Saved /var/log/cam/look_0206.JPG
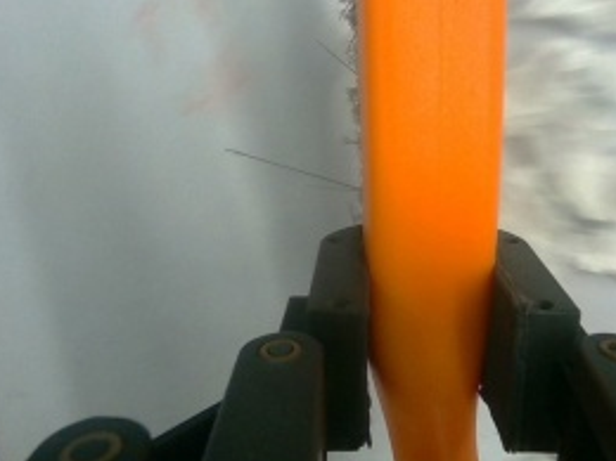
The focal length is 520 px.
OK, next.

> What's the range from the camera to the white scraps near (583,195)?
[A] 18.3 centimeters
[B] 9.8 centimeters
[A]
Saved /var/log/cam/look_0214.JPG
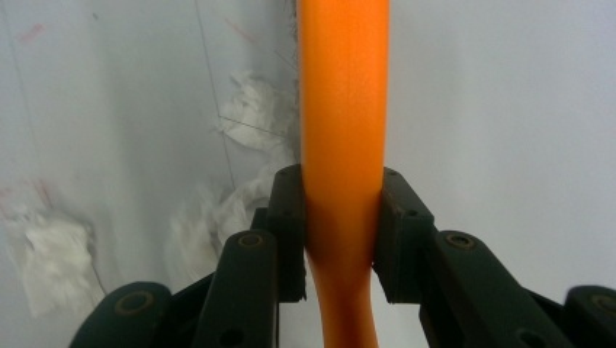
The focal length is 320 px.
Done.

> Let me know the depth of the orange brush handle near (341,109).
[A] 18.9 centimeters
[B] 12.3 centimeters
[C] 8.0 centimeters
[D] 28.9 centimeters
[C]
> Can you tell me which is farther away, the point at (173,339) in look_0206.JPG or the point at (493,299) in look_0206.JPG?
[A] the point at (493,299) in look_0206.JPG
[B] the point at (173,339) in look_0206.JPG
[B]
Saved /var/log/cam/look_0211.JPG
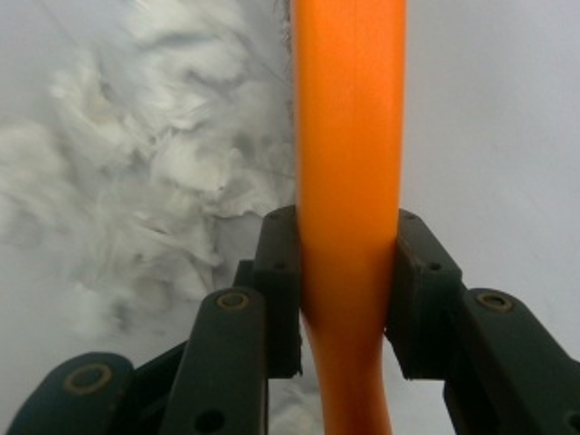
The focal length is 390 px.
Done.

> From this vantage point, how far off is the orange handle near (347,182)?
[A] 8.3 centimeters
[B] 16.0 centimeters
[A]
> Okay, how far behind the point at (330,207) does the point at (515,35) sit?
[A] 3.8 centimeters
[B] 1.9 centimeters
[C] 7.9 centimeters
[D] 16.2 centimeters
[C]
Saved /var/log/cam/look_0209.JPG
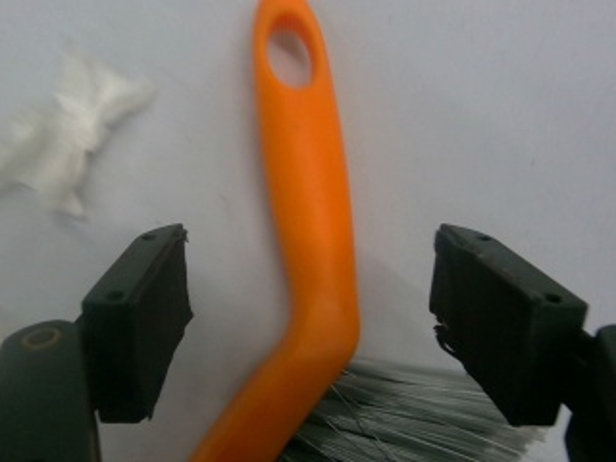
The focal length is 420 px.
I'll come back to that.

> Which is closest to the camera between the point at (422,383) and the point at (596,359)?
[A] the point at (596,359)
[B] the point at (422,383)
[A]
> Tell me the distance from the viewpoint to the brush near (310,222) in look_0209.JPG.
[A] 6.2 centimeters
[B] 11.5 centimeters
[B]
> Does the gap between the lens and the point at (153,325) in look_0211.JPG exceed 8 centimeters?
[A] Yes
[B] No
[A]
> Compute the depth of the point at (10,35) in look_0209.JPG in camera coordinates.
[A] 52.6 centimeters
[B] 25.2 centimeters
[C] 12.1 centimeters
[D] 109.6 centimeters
[C]
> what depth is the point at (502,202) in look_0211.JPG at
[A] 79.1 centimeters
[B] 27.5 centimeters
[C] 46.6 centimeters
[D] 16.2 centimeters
[D]
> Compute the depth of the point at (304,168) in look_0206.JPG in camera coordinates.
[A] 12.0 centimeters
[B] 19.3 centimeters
[B]
